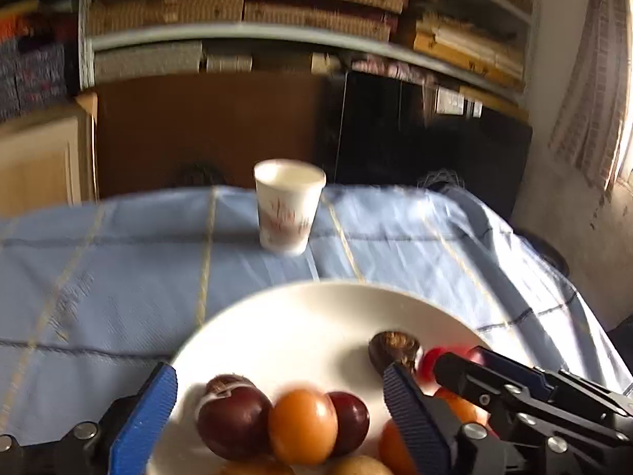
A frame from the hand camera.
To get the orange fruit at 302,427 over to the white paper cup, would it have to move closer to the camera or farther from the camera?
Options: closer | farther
farther

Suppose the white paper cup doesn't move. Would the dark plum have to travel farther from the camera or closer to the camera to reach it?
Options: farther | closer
farther

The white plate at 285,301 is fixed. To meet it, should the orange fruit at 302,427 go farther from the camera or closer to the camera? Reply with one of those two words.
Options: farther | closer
farther

